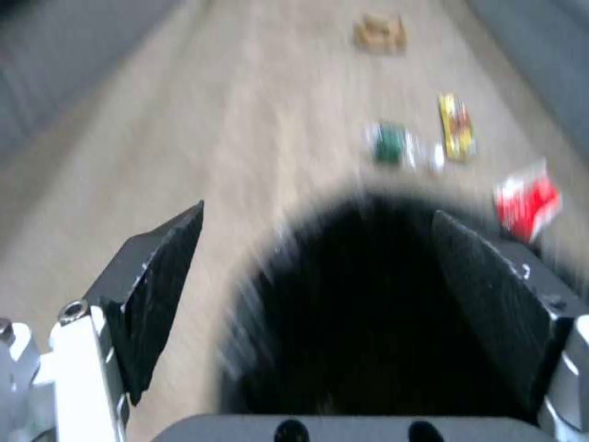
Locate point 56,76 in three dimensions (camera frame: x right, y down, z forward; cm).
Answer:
(-55.4, -24.9, 68.3)

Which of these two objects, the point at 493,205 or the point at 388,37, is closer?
the point at 493,205

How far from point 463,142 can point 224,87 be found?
0.636 metres

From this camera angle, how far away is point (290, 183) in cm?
64.5

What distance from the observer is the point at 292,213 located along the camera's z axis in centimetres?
59.8

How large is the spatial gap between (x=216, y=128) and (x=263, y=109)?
13.2 cm

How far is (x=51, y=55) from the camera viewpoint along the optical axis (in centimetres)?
66.2

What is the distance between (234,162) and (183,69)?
360 millimetres

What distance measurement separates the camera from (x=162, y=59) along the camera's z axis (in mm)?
886

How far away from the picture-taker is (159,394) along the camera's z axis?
1.341 ft

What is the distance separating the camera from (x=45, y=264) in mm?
497

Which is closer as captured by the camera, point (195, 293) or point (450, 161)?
point (195, 293)

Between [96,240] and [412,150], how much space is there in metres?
0.688

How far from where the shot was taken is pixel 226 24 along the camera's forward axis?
40.99 inches

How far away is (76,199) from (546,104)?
3.931 feet

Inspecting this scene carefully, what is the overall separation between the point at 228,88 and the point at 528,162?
0.791 m

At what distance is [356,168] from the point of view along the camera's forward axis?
68.7 centimetres

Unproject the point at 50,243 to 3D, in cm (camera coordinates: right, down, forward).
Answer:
(-43.1, 3.0, 51.9)

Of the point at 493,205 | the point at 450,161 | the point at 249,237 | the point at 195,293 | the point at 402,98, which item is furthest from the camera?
the point at 402,98

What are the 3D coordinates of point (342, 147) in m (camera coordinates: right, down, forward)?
(0.113, -0.132, 0.724)

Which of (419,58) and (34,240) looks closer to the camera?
(34,240)

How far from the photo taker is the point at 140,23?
91.8cm

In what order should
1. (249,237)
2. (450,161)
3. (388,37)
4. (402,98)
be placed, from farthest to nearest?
(388,37) > (402,98) > (450,161) > (249,237)
